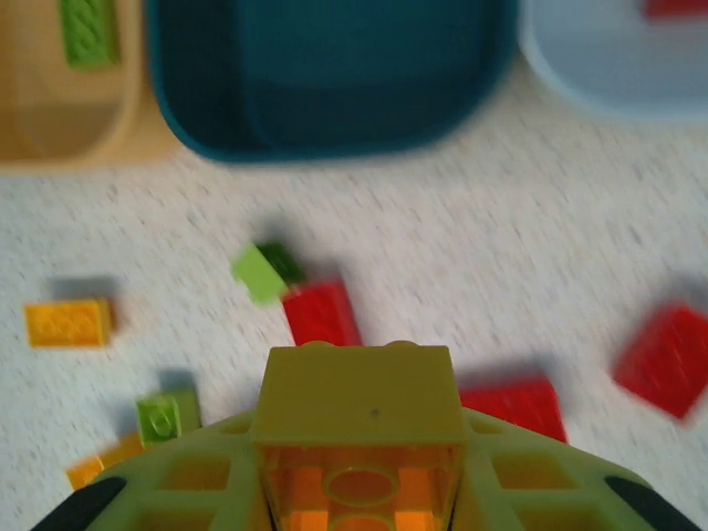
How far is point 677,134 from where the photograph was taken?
0.675 feet

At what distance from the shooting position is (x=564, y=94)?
0.160m

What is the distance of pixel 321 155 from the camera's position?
182mm

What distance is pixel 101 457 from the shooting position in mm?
267

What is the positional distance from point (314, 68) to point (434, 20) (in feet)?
0.226

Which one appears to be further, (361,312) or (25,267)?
(25,267)

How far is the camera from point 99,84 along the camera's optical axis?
0.283 metres

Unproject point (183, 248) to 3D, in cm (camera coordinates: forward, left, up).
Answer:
(28.2, 11.3, 1.4)

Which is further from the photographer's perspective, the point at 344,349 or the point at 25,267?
the point at 25,267

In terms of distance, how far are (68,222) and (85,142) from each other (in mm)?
59

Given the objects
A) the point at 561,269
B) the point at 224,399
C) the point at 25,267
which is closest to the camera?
the point at 561,269

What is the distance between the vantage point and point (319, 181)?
0.254 meters

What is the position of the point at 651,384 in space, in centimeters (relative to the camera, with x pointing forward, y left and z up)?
(19.9, -13.8, -5.3)

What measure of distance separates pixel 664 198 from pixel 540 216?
0.057 m

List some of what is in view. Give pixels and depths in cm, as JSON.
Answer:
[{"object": "orange-yellow brick", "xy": [360, 443], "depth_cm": 6.2}]

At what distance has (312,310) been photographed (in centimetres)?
23.9

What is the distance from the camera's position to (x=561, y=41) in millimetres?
212

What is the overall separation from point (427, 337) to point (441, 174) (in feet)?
0.301
